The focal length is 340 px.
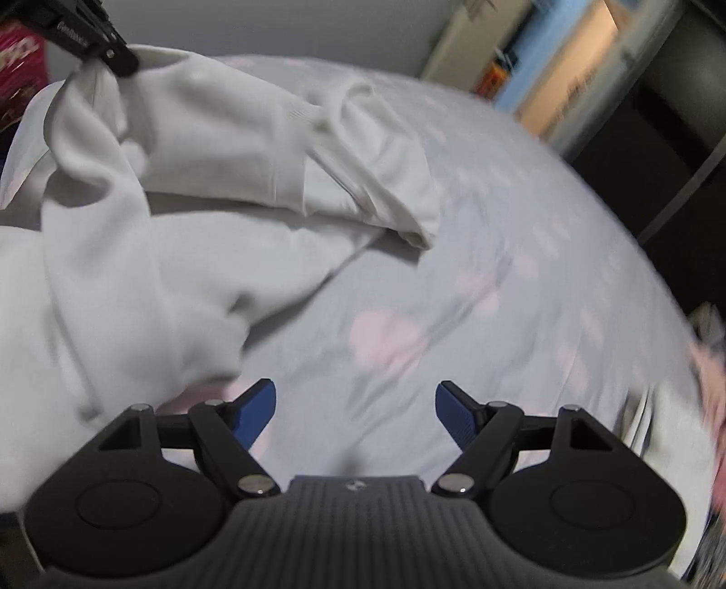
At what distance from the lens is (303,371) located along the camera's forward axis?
23.9cm

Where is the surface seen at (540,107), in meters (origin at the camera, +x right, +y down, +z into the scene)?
(1.944, -2.136, 2.815)

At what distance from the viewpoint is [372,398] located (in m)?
0.247

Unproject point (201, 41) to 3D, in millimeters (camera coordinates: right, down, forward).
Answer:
(-666, -1109, 972)

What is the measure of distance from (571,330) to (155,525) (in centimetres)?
52.0

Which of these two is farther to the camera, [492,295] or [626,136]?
[626,136]

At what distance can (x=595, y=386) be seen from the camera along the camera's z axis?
38.2 cm

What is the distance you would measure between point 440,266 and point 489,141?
2.129 feet

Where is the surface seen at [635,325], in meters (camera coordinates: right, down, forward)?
(0.626, 0.047, 0.578)

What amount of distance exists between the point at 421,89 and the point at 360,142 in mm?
672

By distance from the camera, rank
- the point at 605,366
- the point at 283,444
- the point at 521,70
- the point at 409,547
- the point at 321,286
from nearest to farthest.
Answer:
1. the point at 409,547
2. the point at 283,444
3. the point at 321,286
4. the point at 605,366
5. the point at 521,70

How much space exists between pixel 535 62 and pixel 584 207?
282.1 centimetres

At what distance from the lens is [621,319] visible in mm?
550

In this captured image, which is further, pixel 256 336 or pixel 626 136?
pixel 626 136

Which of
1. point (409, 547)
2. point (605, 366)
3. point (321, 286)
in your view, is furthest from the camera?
point (605, 366)

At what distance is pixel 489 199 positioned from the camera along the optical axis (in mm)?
549

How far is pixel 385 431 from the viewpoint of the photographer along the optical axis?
23.7cm

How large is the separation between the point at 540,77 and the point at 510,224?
3.277 m

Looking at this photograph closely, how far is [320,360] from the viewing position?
249mm

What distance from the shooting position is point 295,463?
7.87 inches

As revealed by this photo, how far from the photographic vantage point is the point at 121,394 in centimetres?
12.6

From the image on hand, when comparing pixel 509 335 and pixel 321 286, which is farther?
pixel 509 335

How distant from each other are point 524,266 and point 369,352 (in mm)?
321
